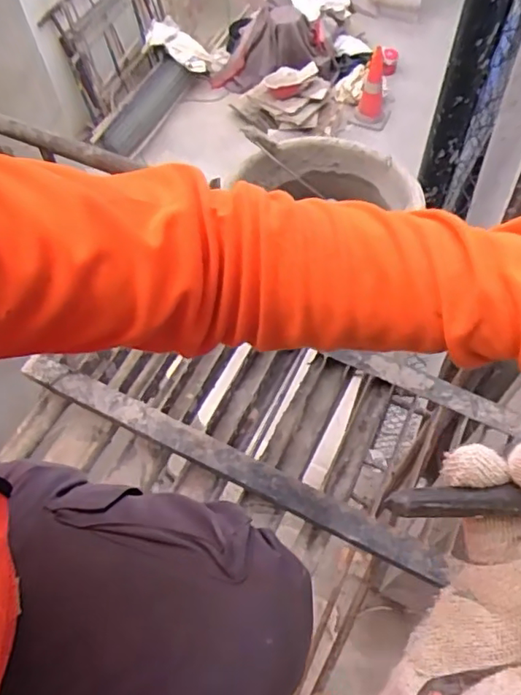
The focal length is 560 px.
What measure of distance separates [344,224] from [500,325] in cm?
9.9

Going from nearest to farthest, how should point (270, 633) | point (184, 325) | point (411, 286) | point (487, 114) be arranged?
point (411, 286), point (184, 325), point (270, 633), point (487, 114)

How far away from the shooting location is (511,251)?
272 mm

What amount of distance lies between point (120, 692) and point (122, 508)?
0.430 ft

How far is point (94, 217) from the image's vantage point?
27.7 centimetres

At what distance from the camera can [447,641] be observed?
20.1cm

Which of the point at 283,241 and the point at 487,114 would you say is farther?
the point at 487,114

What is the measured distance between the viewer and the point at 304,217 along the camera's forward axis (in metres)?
0.315

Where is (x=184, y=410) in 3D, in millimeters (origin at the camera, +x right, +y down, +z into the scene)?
(-115, 95, 839)

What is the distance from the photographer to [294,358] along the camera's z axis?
2.957 feet

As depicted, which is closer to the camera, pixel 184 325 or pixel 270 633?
pixel 184 325

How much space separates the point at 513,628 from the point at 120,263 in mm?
233

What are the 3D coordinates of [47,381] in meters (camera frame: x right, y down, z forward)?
(-0.319, 0.051, 0.834)

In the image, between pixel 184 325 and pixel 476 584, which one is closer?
pixel 476 584

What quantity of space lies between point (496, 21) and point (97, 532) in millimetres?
1152

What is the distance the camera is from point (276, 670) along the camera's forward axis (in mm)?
369

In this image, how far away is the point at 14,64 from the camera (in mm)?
1296

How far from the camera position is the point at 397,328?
30.0cm

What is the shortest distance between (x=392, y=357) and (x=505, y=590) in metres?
0.628

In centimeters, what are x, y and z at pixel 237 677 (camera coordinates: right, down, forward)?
(-1.5, 21.6, 36.5)

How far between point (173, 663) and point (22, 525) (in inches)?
6.95

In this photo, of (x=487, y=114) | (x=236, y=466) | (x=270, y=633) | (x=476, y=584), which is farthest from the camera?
(x=487, y=114)

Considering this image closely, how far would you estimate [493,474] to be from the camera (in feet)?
0.663
